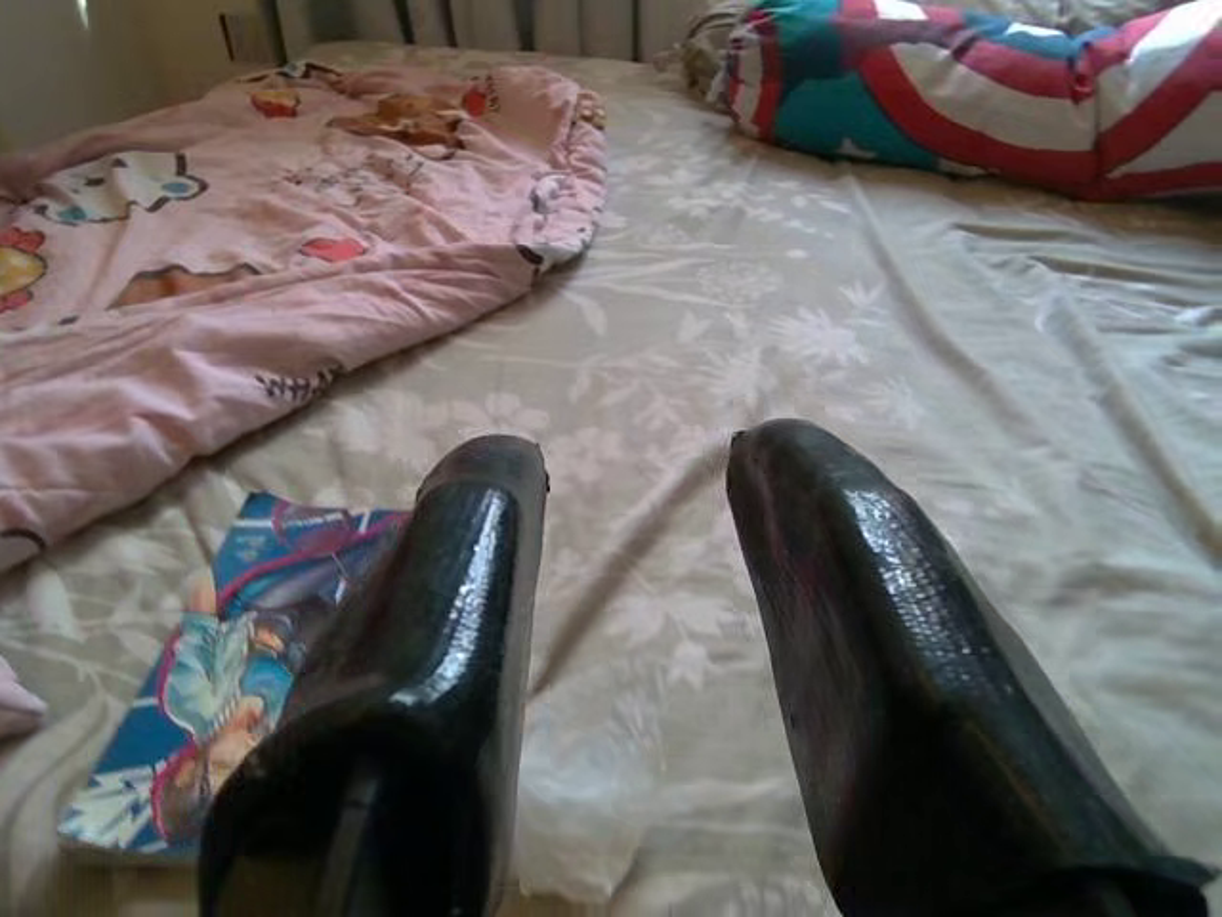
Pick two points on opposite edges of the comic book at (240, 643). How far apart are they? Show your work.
Physical span ~ 20.9 cm
Edge pixels: (105, 858), (325, 509)
Apparent span = sqrt((325 - 105)**2 + (858 - 509)**2) = 413 px
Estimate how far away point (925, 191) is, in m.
0.948
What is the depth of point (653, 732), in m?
0.383
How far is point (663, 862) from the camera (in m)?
0.336
